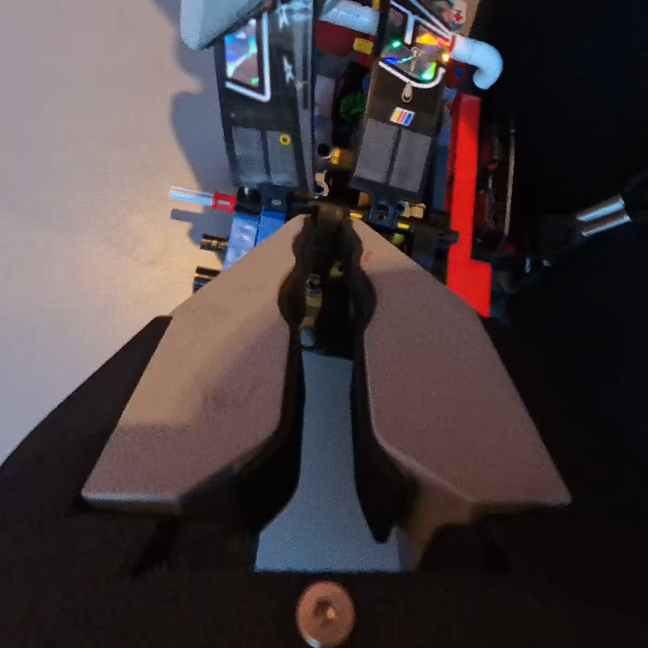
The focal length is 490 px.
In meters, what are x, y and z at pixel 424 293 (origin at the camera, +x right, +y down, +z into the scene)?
(0.021, -0.007, 0.102)

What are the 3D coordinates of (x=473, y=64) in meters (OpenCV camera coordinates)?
(0.053, -0.091, 0.162)

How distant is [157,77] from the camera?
0.636ft

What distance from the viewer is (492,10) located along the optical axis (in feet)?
0.677

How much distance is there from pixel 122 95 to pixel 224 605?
0.195m

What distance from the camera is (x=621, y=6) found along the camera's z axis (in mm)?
141

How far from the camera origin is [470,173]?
0.552 ft

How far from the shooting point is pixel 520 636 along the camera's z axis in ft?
0.170

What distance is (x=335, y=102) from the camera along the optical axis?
0.167 meters

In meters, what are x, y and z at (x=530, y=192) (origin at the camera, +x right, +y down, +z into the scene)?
(0.080, -0.052, 0.184)

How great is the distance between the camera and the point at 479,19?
0.733ft

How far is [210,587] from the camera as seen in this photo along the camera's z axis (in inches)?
2.18

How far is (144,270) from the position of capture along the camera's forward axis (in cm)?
18.6
